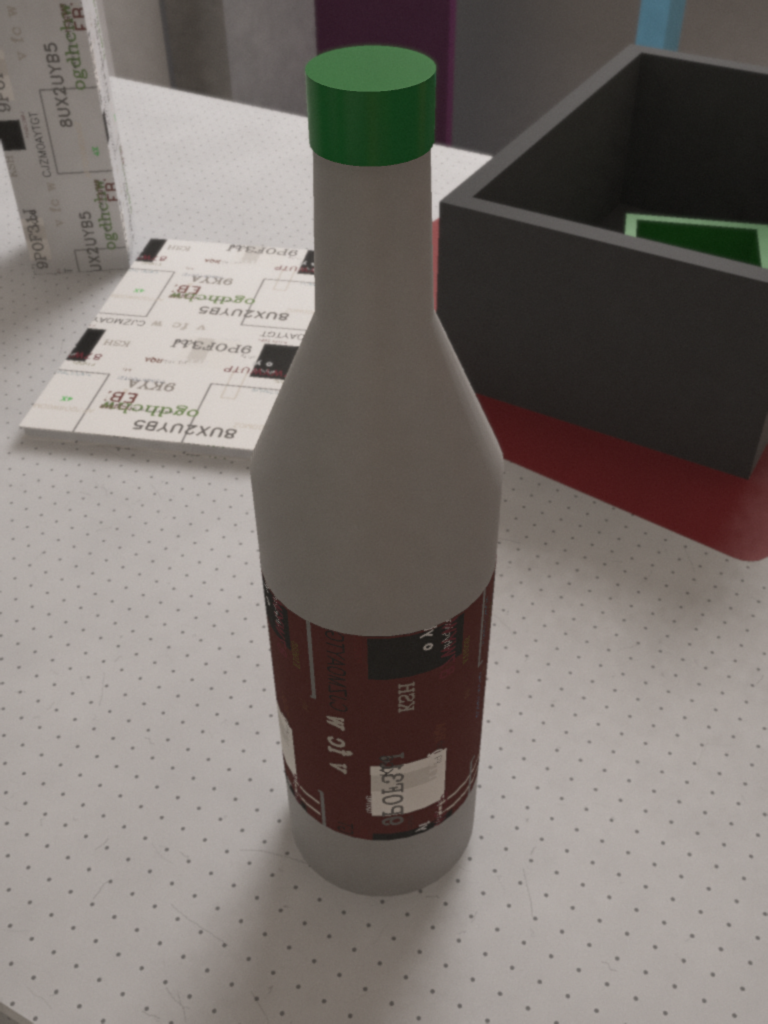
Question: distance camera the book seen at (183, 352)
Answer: 68.8 centimetres

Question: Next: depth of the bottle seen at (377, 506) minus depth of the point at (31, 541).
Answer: -28.0 centimetres

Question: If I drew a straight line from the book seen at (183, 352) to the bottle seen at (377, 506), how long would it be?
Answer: 43.1 centimetres

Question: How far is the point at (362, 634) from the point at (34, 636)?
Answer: 26.1 centimetres

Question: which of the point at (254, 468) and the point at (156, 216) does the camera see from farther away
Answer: the point at (156, 216)

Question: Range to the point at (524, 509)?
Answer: 58.6 centimetres

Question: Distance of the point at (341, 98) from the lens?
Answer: 23.7 centimetres

